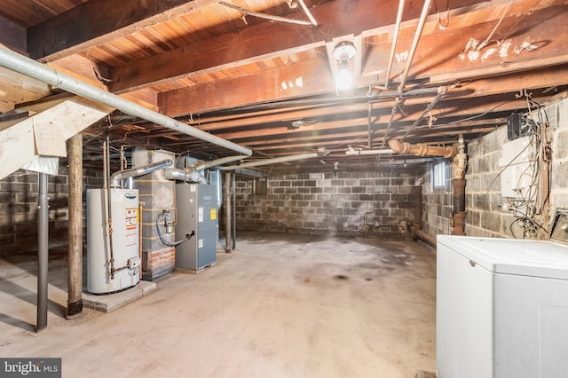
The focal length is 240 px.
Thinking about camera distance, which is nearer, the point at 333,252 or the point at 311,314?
the point at 311,314

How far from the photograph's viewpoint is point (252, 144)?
152 inches

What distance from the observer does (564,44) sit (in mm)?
1326

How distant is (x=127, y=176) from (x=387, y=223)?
19.7 ft

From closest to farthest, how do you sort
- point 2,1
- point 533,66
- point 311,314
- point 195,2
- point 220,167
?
point 195,2, point 2,1, point 533,66, point 311,314, point 220,167

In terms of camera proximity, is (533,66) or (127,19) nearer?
(127,19)

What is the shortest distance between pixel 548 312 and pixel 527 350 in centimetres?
15

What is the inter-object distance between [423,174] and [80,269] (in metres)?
6.63

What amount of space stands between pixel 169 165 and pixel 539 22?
12.9 feet

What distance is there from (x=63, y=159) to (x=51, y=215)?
1.54 metres

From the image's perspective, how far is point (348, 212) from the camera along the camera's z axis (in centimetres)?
687

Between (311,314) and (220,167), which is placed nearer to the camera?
(311,314)

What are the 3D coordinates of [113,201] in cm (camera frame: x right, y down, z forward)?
(-198, 15, 278)

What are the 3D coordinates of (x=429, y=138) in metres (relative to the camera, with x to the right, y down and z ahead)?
(2.19, -0.76, 3.63)

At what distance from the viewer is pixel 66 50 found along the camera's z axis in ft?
4.37

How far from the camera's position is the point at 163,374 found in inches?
65.0

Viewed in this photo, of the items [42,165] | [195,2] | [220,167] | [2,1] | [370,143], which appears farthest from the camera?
[220,167]

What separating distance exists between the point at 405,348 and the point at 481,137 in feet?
9.29

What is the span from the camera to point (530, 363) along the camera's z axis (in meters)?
0.85

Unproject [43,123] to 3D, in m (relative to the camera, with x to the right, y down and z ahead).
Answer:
(-1.60, -0.43, 1.59)

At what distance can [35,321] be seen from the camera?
2332mm

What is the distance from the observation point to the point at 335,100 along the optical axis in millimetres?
2090

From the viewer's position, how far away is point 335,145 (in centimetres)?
409
